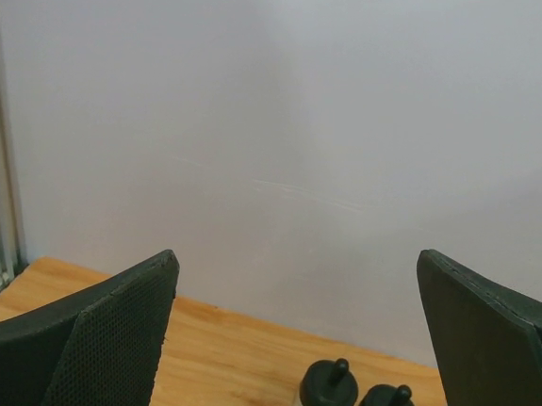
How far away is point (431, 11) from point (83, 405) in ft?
1.375

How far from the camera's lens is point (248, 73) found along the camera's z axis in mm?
442

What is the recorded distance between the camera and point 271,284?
23.30 inches

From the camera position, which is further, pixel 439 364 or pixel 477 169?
pixel 477 169

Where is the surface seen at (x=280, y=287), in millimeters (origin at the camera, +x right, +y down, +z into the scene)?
(15, 123, 592)

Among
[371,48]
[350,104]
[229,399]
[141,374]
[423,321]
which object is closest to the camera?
[141,374]

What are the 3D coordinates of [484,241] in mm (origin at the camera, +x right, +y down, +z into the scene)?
(270, 49, 495)

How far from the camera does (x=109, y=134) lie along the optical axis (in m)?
0.511

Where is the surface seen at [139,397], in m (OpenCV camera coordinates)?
(-0.036, 0.053, 0.114)

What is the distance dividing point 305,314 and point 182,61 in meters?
0.389

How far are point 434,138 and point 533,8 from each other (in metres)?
0.151

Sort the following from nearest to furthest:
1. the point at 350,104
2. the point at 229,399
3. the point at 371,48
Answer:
the point at 371,48 < the point at 350,104 < the point at 229,399

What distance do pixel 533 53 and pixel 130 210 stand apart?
0.512 meters

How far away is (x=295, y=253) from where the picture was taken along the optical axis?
0.556m

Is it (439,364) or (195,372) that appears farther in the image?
(195,372)

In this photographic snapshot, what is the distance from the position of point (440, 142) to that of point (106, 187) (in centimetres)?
42.4

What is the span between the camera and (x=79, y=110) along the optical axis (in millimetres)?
501

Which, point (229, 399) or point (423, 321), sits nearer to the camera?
point (229, 399)

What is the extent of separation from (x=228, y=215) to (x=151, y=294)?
0.423 m

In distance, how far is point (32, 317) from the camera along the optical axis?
8.5 cm

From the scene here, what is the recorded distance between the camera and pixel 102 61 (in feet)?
1.527

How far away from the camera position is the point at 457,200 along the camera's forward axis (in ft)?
1.554

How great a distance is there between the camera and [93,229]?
59.7 centimetres
